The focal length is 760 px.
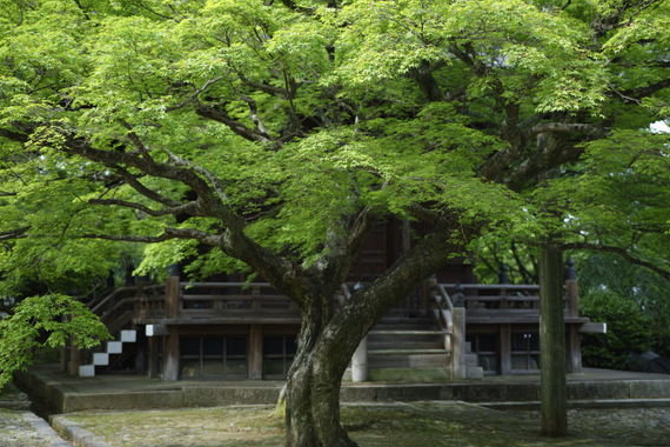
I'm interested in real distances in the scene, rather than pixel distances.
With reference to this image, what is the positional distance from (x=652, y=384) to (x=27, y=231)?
49.6 feet

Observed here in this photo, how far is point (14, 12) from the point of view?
34.6 ft

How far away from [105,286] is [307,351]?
16782mm

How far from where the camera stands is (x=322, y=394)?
1021 cm

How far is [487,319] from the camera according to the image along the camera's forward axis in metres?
20.1

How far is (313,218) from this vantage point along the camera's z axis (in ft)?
36.3

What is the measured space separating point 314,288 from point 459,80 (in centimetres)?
452

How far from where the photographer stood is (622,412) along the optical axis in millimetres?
17376

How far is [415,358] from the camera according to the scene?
18.7 meters

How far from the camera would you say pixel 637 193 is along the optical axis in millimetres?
11664

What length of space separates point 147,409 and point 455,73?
9018mm

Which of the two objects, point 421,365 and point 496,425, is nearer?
point 496,425

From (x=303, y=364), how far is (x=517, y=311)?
38.2ft

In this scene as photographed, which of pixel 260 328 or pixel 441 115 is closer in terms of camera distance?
pixel 441 115

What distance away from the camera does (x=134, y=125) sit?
338 inches

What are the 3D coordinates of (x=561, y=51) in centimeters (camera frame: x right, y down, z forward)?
(260, -198, 864)

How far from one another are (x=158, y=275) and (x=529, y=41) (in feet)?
52.3

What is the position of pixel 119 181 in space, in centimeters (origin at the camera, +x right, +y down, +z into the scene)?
(-350, -68, 1243)

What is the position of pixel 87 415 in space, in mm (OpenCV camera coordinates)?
(-4676, 3634, 14562)

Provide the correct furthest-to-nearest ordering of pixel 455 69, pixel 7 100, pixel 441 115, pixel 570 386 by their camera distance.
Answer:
pixel 570 386 > pixel 455 69 > pixel 441 115 > pixel 7 100

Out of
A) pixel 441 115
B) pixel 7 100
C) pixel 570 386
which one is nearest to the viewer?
pixel 7 100

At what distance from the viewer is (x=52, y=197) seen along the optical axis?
10546 millimetres

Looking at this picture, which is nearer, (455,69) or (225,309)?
(455,69)
